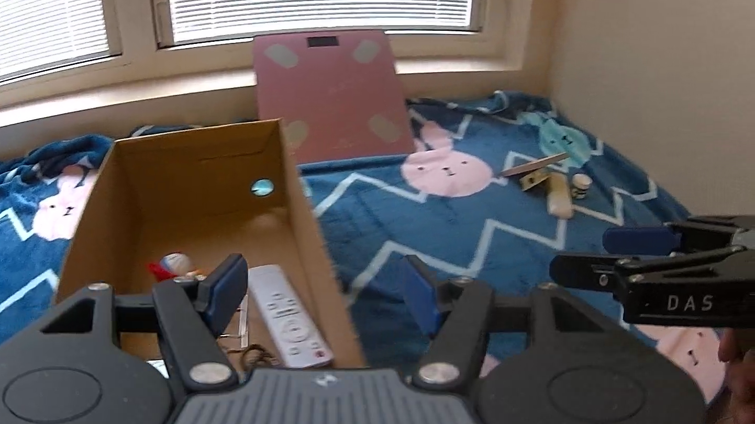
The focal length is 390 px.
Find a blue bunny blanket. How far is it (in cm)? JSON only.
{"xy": [441, 232], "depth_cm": 48.7}
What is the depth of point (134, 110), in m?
0.64
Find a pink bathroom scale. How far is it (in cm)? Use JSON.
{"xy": [333, 96], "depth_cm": 66.6}
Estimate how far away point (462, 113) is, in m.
0.74
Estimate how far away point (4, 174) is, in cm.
55.3
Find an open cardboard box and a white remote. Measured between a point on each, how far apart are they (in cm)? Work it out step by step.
Open cardboard box: at (211, 202), depth ≈ 50.1 cm
White remote: at (289, 319), depth ≈ 34.5 cm
Gap across the image ≈ 15.1 cm
Depth gap = 50.1 - 34.5 = 15.6 cm
Total distance = √(gap across the image² + depth gap²) = √(15.1² + 15.6²) = 21.7 cm
